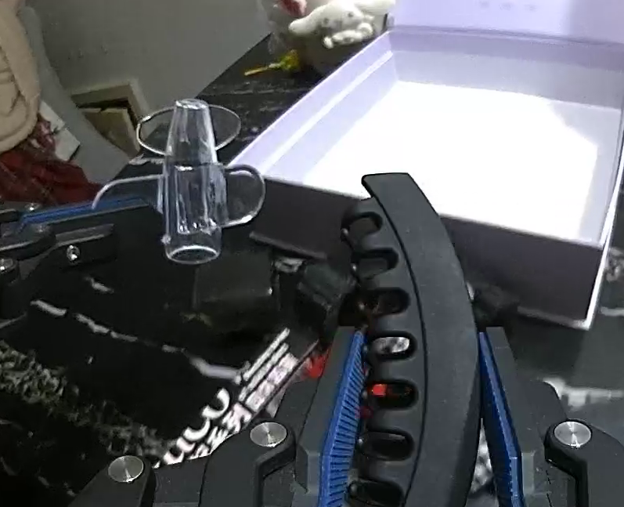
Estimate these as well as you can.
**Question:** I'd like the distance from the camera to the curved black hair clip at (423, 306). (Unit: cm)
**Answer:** Its depth is about 11.8 centimetres.

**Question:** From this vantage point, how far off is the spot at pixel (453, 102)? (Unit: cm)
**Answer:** Depth: 38.7 centimetres.

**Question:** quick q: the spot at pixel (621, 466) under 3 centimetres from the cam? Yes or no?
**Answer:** no

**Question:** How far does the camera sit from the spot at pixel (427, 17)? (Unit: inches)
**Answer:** 15.0 inches, roughly.

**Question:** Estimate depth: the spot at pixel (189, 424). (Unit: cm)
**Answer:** 24.4 centimetres or so.

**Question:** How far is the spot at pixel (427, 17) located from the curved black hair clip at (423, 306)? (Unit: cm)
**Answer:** Estimated: 34.9 centimetres.

